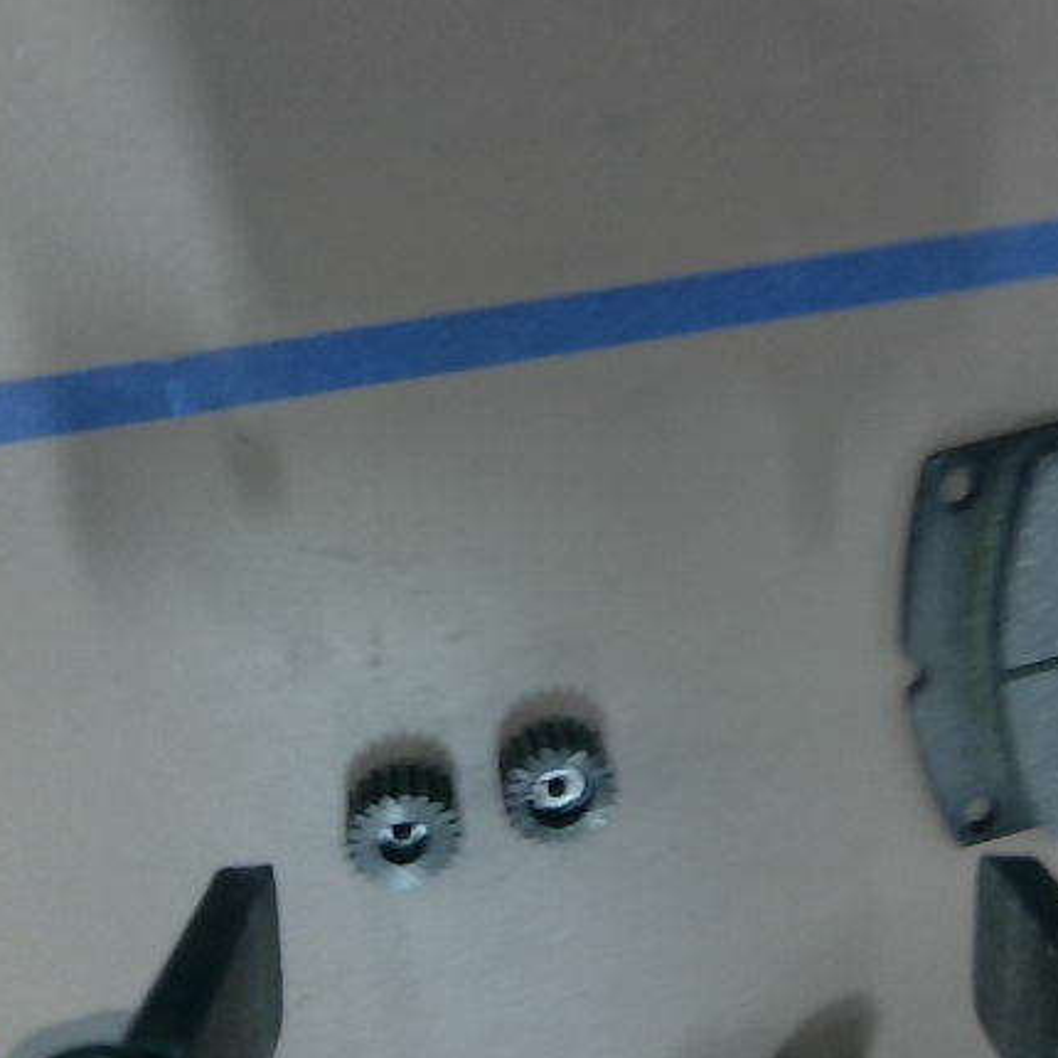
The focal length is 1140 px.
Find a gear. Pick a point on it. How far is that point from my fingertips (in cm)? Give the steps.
Where the fingertips would meet: pixel (619, 886), depth: about 16.0 cm
Gear: pixel (559, 781), depth: about 21.8 cm
Forward = object depth - fingertip depth = 21.8 - 16.0 = 5.8 cm
Right of the fingertips: about -0.7 cm
Down from the fingertips: about 0.1 cm
Distance = sqrt(forward^2 + right^2 + down^2) = sqrt(5.8^2 + (-0.7)^2 + 0.1^2) = 5.8 cm
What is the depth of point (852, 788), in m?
0.234
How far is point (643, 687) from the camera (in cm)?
21.8
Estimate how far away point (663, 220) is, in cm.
18.7
